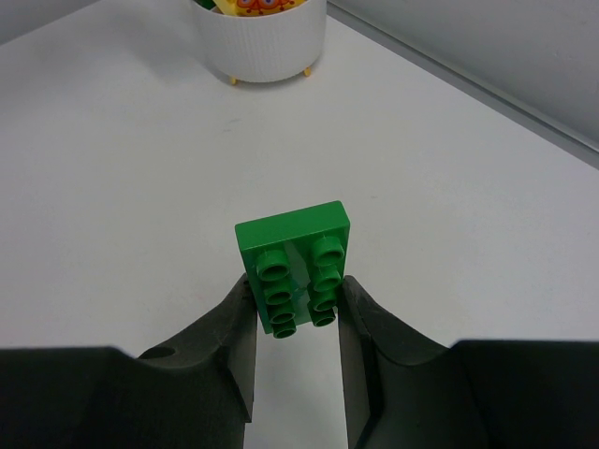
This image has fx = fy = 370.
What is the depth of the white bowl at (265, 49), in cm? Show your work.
Actual size ~ 13.4 cm
Edge pixels: (202, 42), (323, 40)
Size in the image = sqrt((323 - 202)**2 + (42 - 40)**2) = 121 px
Depth = focal length * actual size / size in the image = 370 * 13.4 / 121 = 41.0 cm
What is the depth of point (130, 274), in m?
0.324
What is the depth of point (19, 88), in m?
0.461
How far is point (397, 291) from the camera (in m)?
0.307
